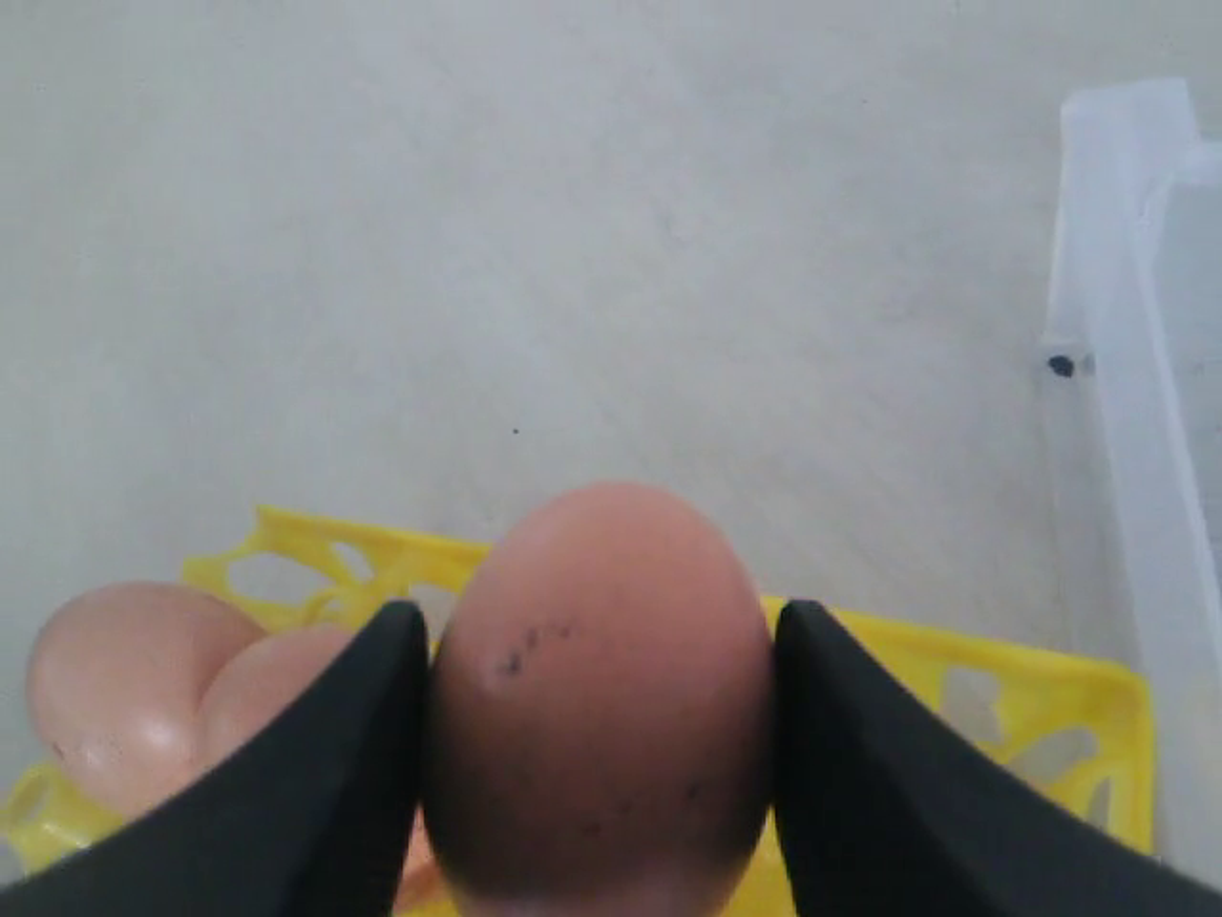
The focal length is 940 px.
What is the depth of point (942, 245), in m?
0.258
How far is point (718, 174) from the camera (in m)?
0.305
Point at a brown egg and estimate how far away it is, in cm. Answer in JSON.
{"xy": [600, 726], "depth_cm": 9.2}
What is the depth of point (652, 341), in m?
0.272
